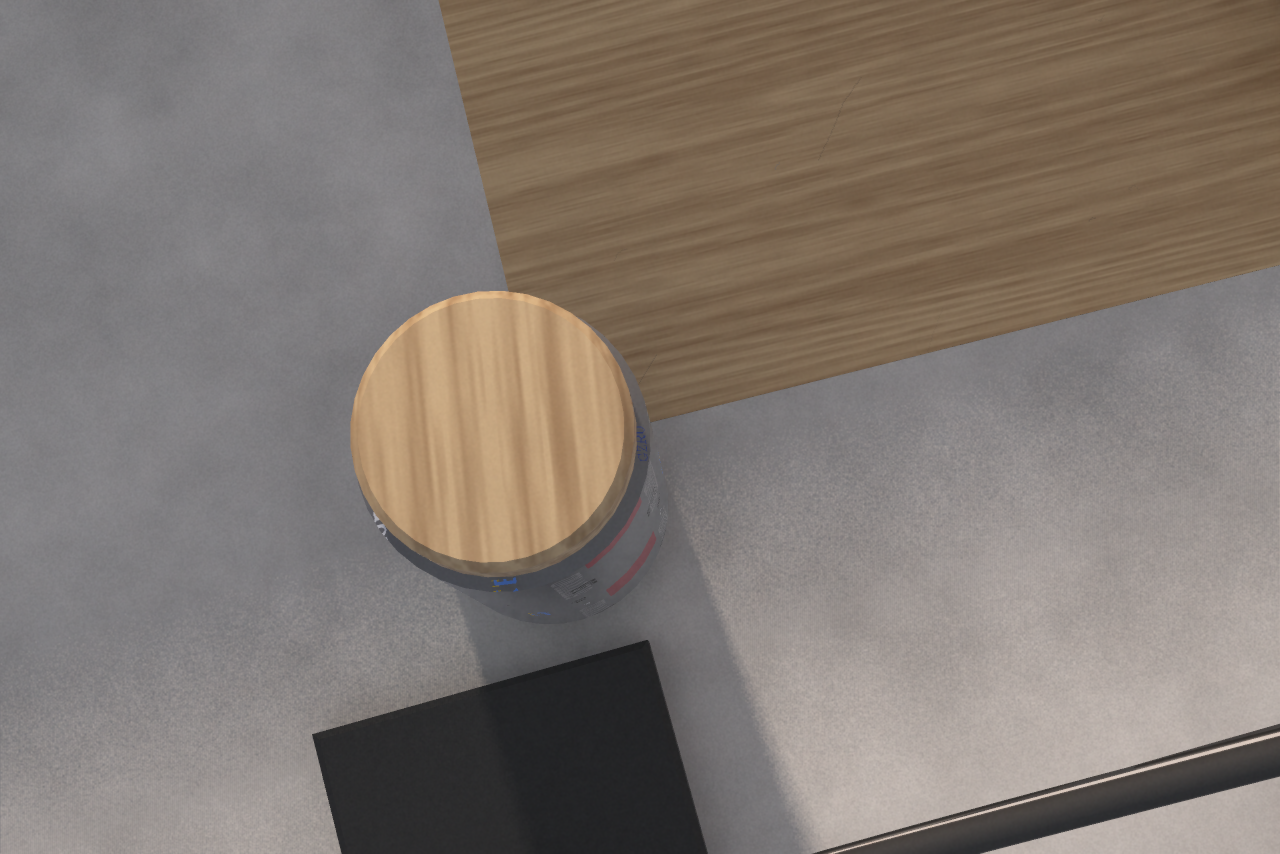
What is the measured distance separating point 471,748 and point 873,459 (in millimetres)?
136

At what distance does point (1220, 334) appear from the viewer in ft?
1.86

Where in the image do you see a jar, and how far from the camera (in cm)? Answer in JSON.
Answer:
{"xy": [511, 456], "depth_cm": 42.5}

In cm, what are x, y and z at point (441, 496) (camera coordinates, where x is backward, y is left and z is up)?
(-42.5, 4.1, -1.4)

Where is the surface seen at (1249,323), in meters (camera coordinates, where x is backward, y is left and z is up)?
(-0.568, -0.170, 0.029)

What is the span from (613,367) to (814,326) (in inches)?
6.13

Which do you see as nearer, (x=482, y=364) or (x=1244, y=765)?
(x=1244, y=765)

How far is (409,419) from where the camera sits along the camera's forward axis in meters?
0.43

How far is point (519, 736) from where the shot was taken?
54.5cm

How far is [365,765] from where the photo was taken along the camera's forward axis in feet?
1.79

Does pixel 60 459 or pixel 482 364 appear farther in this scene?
pixel 60 459

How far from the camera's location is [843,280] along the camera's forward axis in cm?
57.5

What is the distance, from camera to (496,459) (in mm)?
425

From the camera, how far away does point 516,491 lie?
0.42m

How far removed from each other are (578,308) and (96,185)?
14.5 centimetres

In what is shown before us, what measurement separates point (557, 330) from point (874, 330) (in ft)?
0.54

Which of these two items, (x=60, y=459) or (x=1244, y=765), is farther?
(x=60, y=459)

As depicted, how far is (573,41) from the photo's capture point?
23.19 inches
